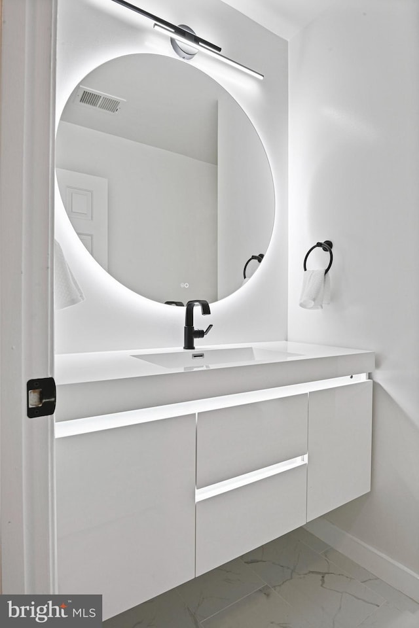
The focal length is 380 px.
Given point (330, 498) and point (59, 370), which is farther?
point (330, 498)

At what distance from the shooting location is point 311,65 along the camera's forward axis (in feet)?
6.11

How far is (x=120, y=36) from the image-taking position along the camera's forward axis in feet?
4.83

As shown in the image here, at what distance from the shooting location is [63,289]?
1204mm

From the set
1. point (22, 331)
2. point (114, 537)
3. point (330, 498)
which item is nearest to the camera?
point (22, 331)

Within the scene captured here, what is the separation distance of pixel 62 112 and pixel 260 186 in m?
0.95

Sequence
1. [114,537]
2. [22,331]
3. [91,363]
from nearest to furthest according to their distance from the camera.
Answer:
[22,331], [114,537], [91,363]

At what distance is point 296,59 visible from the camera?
196 cm

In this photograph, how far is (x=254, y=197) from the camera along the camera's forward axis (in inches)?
73.9

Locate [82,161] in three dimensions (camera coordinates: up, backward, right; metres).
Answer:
(0.57, -1.41, -0.47)

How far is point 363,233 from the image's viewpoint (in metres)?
1.61

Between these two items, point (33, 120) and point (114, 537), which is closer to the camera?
point (33, 120)

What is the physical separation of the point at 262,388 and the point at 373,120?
1219 millimetres

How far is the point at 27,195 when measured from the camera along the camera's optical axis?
2.12 feet

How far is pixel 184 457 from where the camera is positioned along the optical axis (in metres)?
1.03

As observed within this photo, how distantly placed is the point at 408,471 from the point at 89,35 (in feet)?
6.70

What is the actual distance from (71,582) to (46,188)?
87 centimetres

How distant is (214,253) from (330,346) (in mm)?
683

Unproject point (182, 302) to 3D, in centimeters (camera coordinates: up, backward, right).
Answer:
(5, -163, -11)

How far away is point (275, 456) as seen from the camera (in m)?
1.23

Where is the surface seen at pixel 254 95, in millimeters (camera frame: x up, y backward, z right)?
(1080, -1877, 222)

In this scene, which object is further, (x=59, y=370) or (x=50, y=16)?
(x=59, y=370)

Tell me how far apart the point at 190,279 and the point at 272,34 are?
53.7 inches
